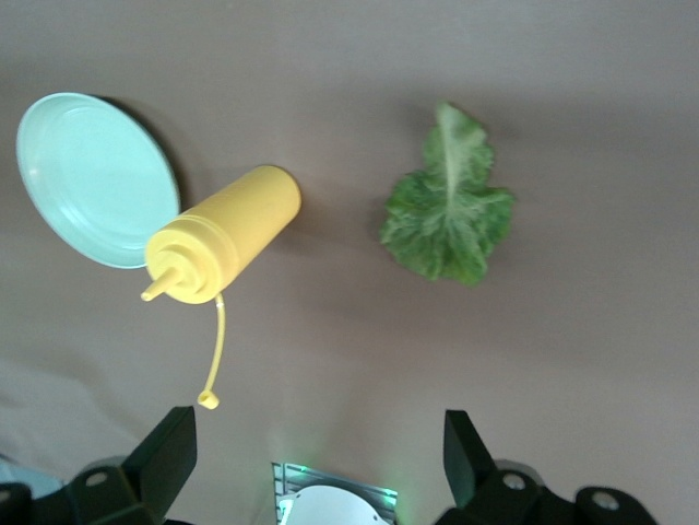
please estimate depth for the mustard bottle located at (225, 234) -> Roughly 30.8 cm.
How far into the scene is the lettuce leaf located at (449, 211), counting from the camera? -> The depth is 38.6 cm.
does the spot at (678, 506) sit closer to the lens than the spot at (90, 65) does -> nope
I need to know: is the spot at (173, 329) nearer the camera than the spot at (163, 244) is? -> nope
Tell me the distance from the viewpoint to the spot at (362, 271). -> It's 45.9 cm away.
What depth would a depth sensor at the camera report for the spot at (281, 53)? -> Estimated at 37.3 cm.
Give the 3D distance separating the lettuce leaf located at (449, 211) and the spot at (281, 53). -> I'd say 20.6 cm.
Depth estimate for the spot at (389, 426), please. -> That's 56.0 cm.
